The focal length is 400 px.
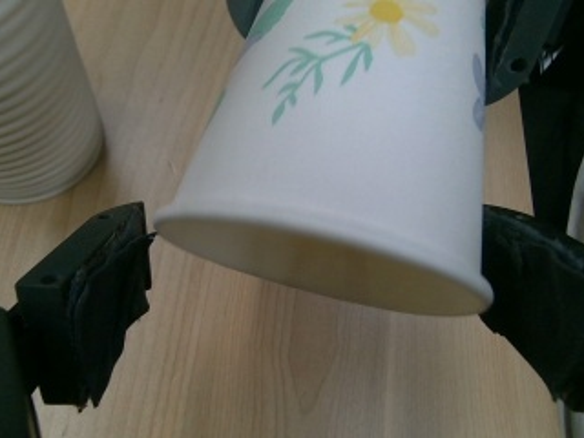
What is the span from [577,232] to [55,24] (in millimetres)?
275

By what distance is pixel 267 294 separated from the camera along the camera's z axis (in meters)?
0.184

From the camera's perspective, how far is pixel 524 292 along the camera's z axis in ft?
0.249

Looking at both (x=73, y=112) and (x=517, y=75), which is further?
(x=73, y=112)

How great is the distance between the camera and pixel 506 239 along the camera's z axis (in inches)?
3.13

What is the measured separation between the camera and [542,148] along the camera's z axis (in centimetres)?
28.0

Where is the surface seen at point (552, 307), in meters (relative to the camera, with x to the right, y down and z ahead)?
(0.044, 0.015, 0.070)

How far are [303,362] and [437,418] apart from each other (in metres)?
0.066

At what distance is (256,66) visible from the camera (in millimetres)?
66

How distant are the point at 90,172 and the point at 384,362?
6.51 inches

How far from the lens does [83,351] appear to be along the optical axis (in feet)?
0.215

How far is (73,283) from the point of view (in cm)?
6.3

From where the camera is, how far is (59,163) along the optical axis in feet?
0.529

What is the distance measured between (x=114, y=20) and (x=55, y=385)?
0.215 m

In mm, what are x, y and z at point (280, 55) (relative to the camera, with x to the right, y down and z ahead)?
(-2, -26, 64)

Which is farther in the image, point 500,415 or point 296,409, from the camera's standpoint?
point 500,415

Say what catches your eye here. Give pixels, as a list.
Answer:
- flowered cup [354,172]

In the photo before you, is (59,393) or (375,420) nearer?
(59,393)
